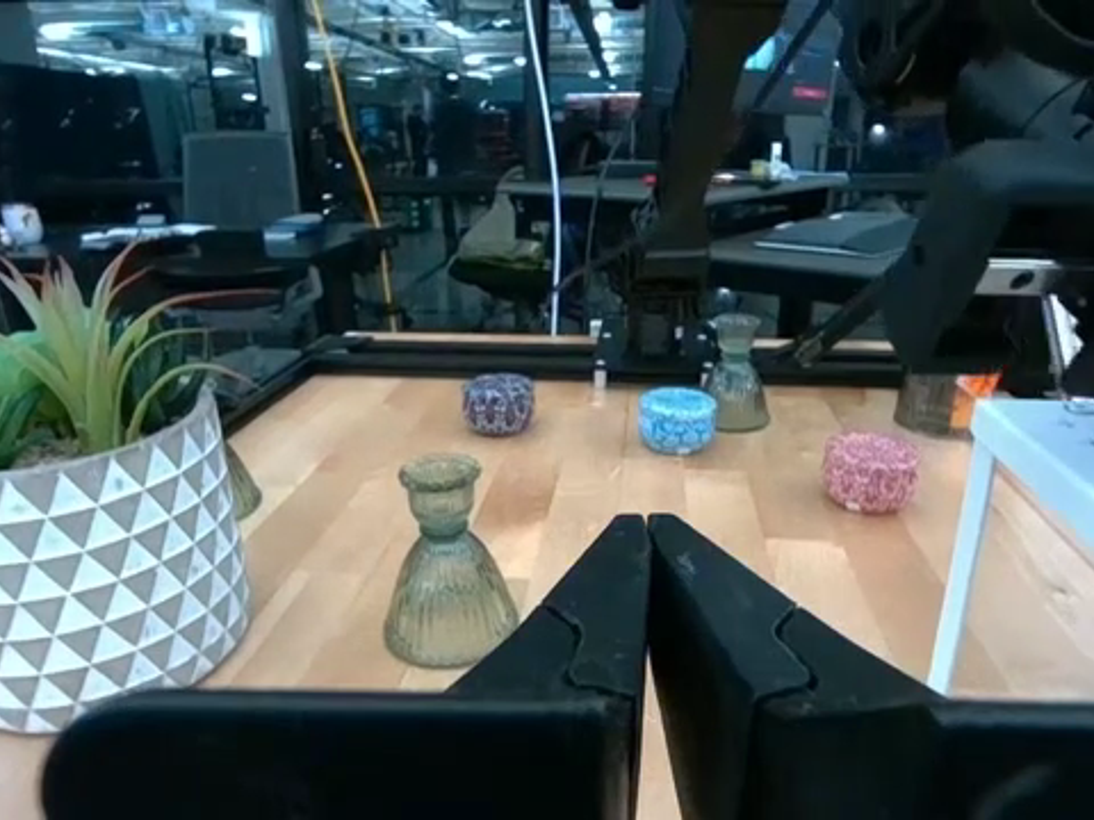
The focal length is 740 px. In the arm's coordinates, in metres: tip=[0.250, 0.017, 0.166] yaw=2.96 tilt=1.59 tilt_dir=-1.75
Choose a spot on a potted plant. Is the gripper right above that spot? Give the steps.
Potted plant: at (46, 481)
Going straight down, the gripper lands: below the image
Offset right in the image: about -0.211 m
Offset up in the image: about 0.160 m
Image right, in the arm's axes = (cos(yaw), sin(yaw)) = (cos(2.96), sin(2.96)) = (-0.984, 0.181)
Image up, in the arm's axes = (-sin(yaw), cos(yaw)) = (-0.181, -0.984)
Move = offset right * image right + offset up * image up = -0.211 * (-0.984, 0.181) + 0.160 * (-0.181, -0.984) = (0.179, -0.196) m
Goal = tip + move = (0.250, 0.017) + (0.179, -0.196) = (0.429, -0.179) m
Length of the move = sqrt(0.179^2 + (-0.196)^2) = 0.265 m
Lined up (within 0.02 m)? 0.265 >= 0.02, so no
